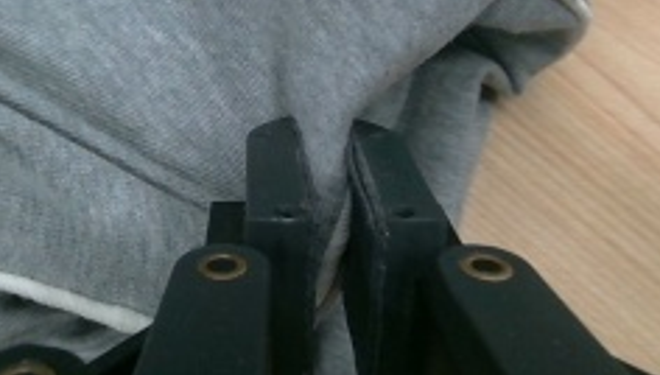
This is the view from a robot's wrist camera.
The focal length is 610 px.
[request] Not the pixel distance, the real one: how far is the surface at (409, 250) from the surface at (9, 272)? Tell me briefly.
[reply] ~0.060 m
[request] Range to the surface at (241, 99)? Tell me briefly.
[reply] 0.098 m.
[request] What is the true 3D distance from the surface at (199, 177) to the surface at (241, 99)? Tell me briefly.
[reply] Somewhere around 0.015 m.
